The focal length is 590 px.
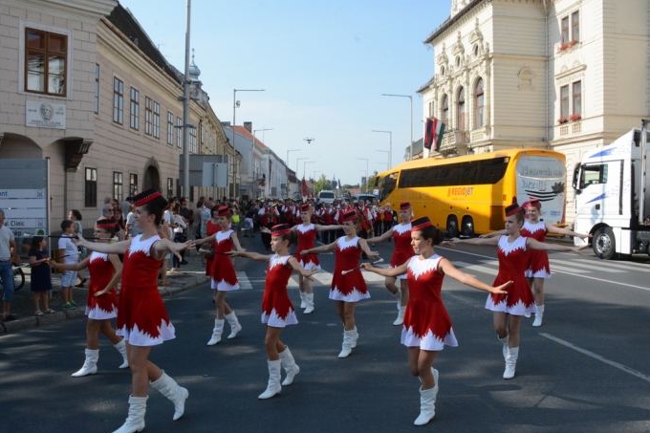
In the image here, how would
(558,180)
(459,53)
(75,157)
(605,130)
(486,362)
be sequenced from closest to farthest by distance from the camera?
(486,362)
(75,157)
(558,180)
(605,130)
(459,53)

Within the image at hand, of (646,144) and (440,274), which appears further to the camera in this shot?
(646,144)

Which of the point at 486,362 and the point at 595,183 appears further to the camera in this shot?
the point at 595,183

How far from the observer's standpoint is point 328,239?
26.2m

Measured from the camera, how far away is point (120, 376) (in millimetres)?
6518

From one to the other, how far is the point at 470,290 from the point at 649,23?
26.6 m

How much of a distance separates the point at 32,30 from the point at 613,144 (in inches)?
702

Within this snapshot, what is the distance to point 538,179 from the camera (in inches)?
963

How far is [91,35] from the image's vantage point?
17.8 meters

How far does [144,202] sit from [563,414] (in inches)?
159

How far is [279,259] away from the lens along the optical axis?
19.6 ft

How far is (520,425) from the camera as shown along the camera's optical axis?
16.2ft

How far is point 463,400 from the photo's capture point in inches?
221

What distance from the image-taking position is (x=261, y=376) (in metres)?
6.41

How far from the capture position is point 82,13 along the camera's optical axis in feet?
57.0

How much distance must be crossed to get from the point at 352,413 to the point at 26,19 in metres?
15.6

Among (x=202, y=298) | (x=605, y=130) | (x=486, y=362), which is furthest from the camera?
(x=605, y=130)

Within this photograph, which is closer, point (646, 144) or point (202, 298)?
point (202, 298)

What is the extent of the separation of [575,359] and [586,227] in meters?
13.9

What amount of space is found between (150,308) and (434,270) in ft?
7.88

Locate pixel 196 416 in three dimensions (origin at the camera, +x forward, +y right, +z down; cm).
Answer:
(520, -113, 176)

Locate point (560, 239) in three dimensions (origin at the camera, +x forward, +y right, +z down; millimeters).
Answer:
(28547, 11414, 1110)

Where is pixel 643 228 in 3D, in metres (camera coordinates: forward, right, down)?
(17.54, 9.49, 0.37)
